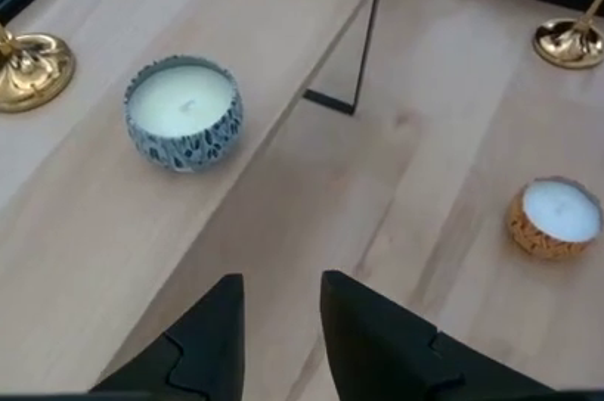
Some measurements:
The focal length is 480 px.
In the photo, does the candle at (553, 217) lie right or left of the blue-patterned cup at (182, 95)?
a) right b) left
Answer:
a) right
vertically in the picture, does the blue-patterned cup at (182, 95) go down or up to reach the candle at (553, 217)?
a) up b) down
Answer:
b) down
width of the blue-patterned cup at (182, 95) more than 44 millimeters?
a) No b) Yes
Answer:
b) Yes
